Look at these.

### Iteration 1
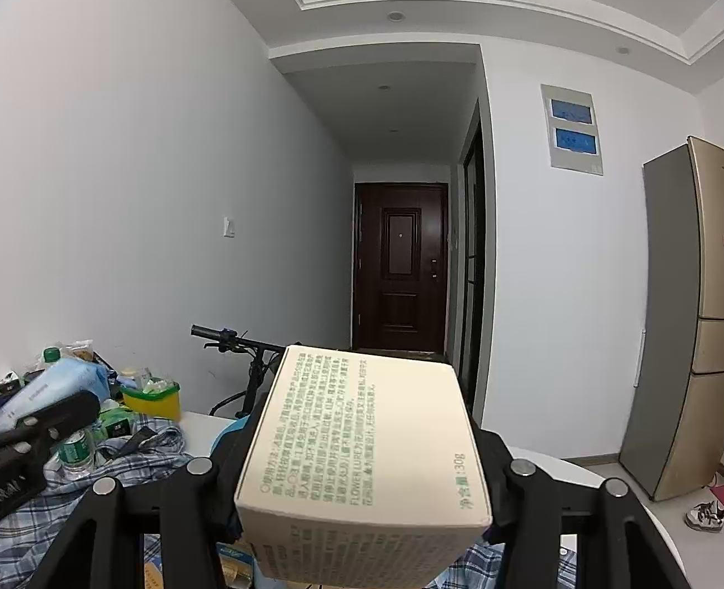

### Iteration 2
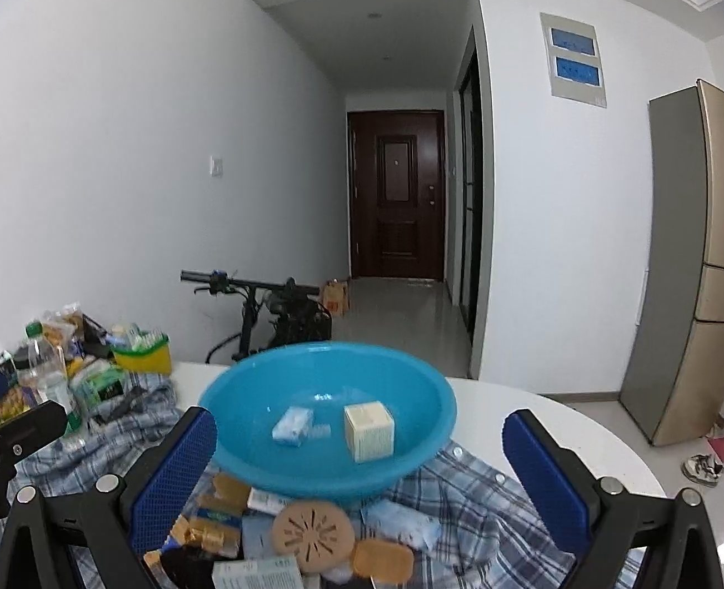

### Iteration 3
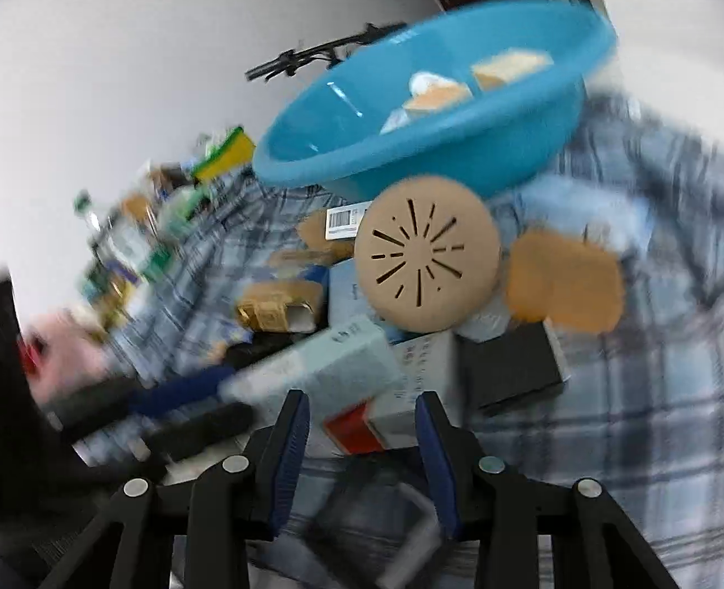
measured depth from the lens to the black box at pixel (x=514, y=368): 0.4 ft
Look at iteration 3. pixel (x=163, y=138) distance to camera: 2.5 ft
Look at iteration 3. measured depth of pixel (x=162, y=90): 2.5 ft
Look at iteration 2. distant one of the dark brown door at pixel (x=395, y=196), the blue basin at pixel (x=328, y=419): the dark brown door
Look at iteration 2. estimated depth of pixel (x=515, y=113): 4.4 ft
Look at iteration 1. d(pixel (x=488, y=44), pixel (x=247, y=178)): 5.1 ft
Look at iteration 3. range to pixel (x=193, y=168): 1.9 ft
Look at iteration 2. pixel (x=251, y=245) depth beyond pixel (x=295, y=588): 5.3 ft
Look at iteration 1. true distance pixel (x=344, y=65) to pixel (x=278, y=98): 1.6 ft
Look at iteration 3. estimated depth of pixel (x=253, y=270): 1.2 ft
